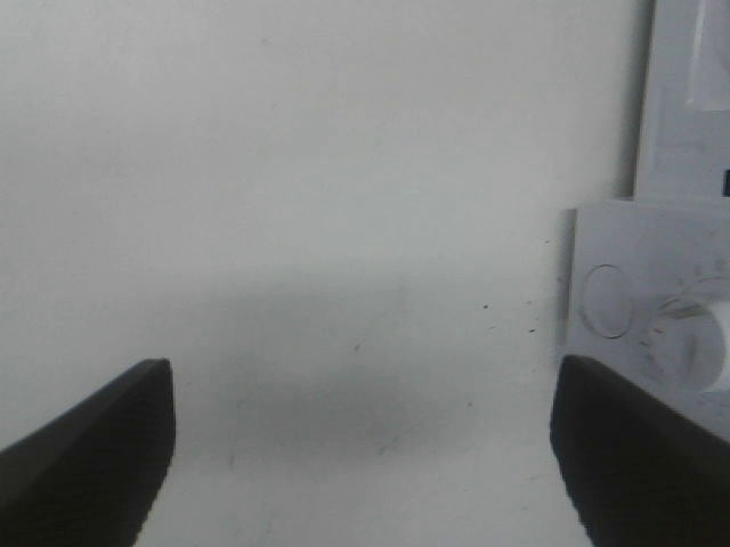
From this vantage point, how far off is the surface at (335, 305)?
289 millimeters
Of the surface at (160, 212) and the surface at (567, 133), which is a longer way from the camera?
The surface at (567, 133)
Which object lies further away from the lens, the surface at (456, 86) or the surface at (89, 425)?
The surface at (456, 86)
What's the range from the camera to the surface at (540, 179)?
311 millimeters
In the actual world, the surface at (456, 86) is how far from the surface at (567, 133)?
70 millimeters
